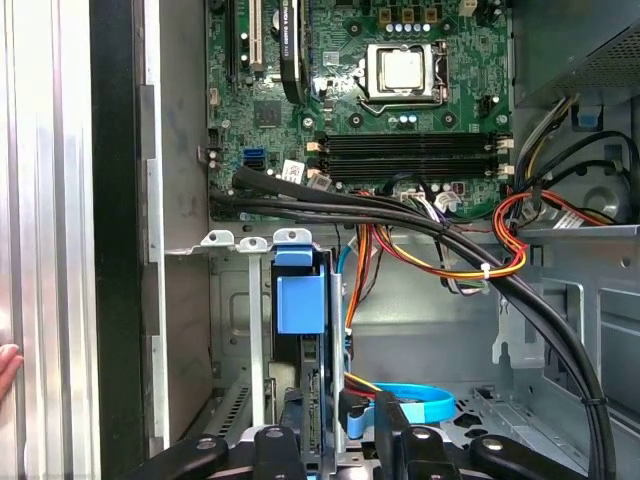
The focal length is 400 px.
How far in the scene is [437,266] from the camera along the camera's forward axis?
1.107 feet

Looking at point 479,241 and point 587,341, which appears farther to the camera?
point 479,241

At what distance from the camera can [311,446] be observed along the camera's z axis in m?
0.18

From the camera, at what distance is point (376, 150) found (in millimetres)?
313

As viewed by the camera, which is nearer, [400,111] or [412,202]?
[412,202]

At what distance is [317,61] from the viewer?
319mm

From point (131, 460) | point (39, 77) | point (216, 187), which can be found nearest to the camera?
point (131, 460)

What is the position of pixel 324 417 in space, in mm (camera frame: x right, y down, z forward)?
(2, 82, 188)

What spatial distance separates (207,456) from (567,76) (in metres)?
0.31

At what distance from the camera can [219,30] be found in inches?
12.53

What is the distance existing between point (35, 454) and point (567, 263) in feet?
1.48

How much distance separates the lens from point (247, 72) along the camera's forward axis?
317 mm

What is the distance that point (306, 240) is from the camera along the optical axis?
17.8 centimetres

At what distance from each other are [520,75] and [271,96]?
0.667ft

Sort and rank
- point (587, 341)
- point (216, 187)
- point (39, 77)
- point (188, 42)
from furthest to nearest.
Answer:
point (39, 77), point (216, 187), point (188, 42), point (587, 341)

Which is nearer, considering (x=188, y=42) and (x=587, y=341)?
(x=587, y=341)

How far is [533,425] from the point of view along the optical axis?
27.8cm

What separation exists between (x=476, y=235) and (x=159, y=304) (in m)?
0.25

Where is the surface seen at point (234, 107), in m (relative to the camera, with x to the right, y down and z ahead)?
(-0.069, -0.111, 0.318)

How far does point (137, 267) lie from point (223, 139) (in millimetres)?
182

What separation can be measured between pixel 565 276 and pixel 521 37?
199mm

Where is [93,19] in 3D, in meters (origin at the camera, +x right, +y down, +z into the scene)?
(-0.093, -0.093, 0.161)

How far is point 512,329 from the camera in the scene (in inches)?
10.91
